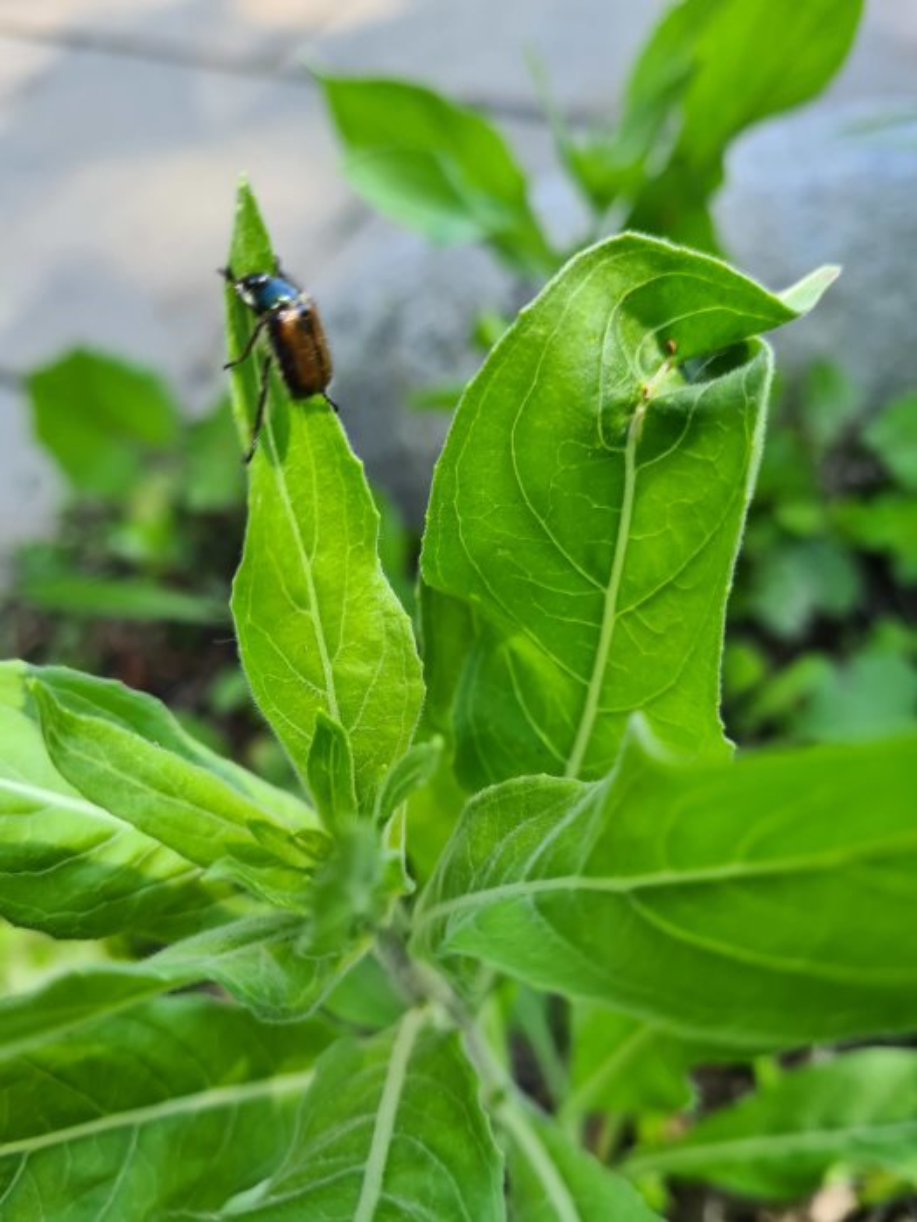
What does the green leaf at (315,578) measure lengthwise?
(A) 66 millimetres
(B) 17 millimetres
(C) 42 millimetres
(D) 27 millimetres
C
